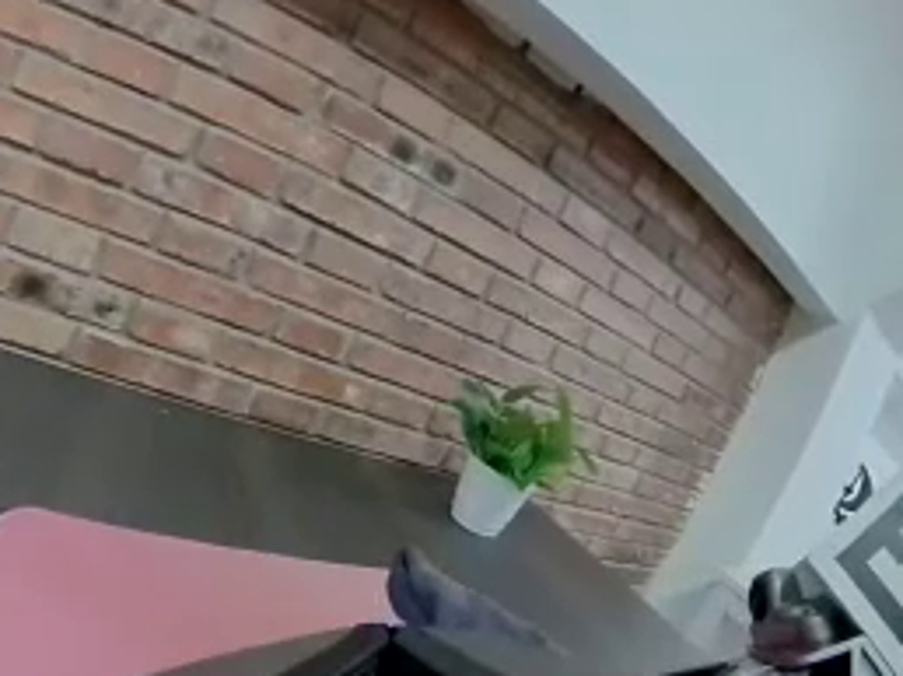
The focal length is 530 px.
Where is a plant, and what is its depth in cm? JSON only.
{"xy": [530, 446], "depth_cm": 72.3}
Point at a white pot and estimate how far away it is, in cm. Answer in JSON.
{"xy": [491, 502], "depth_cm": 71.3}
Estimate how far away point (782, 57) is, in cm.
74.0
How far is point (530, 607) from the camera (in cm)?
57.2
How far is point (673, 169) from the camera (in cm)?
90.5
